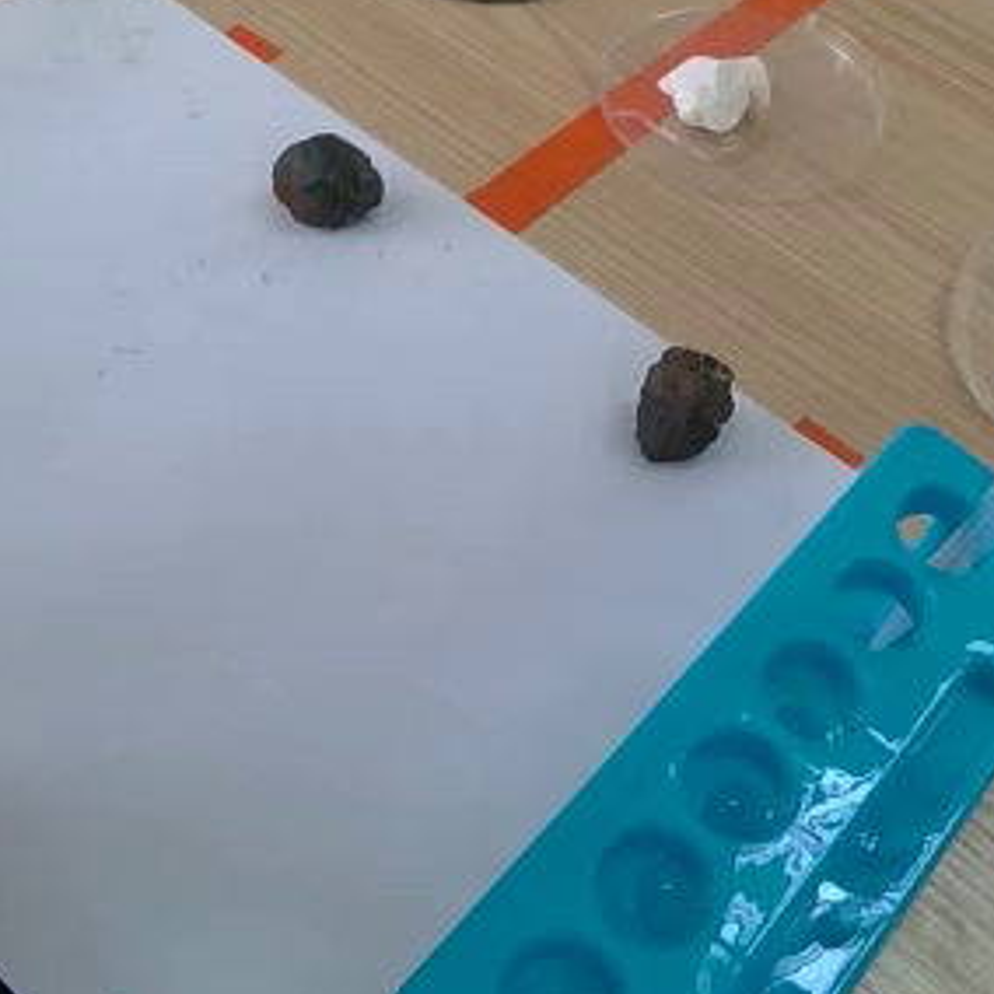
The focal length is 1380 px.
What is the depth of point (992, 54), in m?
0.468
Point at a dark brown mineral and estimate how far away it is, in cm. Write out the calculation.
Pixel: (684, 411)
Edge pixels: (672, 458), (699, 350)
Size in pixels = sqrt((699 - 672)^2 + (458 - 350)^2) = 111 px
Actual size ≈ 2.8 cm
Distance from the camera = focal length * actual size / size in pixels = 1380 * 2.8 / 111 = 34.8 cm
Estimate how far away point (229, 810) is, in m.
0.276
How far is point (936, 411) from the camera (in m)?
0.366
